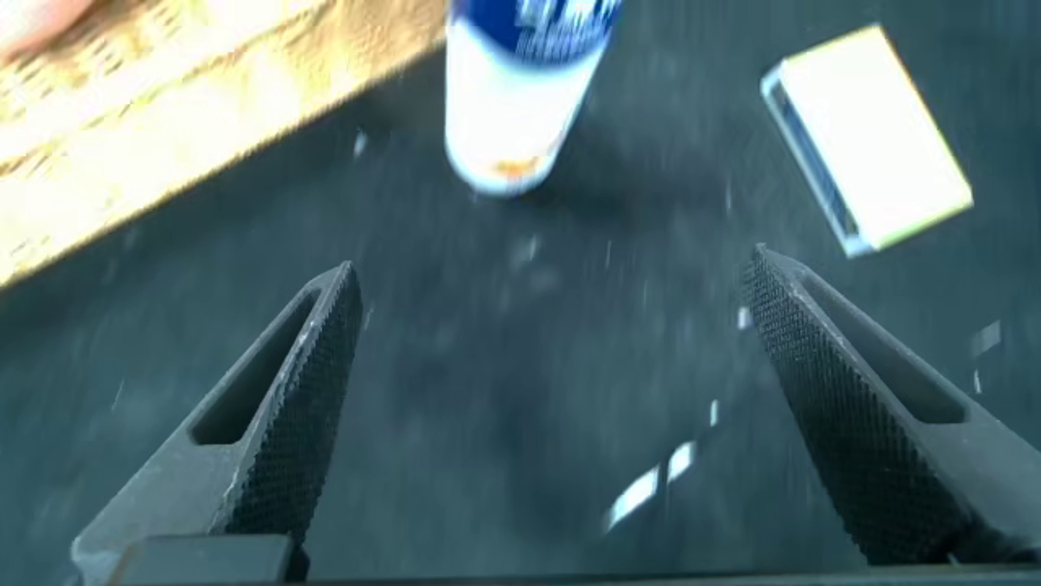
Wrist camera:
the box width (centimeters):
6.8
the box-the bottle closer to camera:
bottle
the box major axis length (centimeters):
10.3
